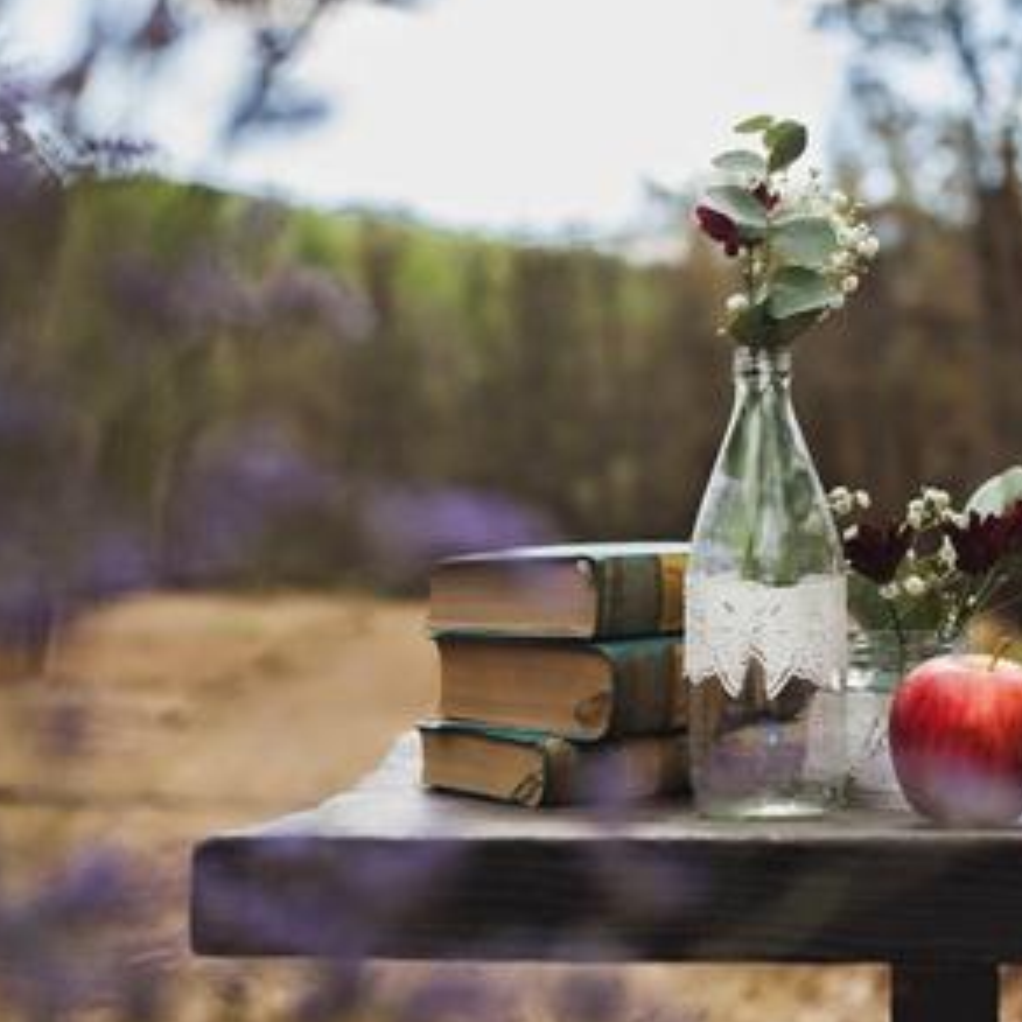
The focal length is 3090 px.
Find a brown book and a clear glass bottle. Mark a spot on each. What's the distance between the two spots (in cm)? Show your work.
Brown book: pixel (551, 764), depth ≈ 144.0 cm
Clear glass bottle: pixel (764, 614), depth ≈ 141.2 cm
Gap in the image plane ≈ 12.1 cm
Depth gap = 144.0 − 141.2 = 2.8 cm
Straight-line distance = √(gap in the image plane² + depth gap²) = √(12.1² + 2.8²) = 12.4 cm
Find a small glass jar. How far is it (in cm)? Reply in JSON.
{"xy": [876, 705], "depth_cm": 150.8}
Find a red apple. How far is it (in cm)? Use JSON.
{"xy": [974, 740], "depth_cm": 138.5}
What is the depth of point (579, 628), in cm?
144.4
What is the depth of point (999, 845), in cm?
134.4
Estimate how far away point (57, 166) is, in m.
0.82
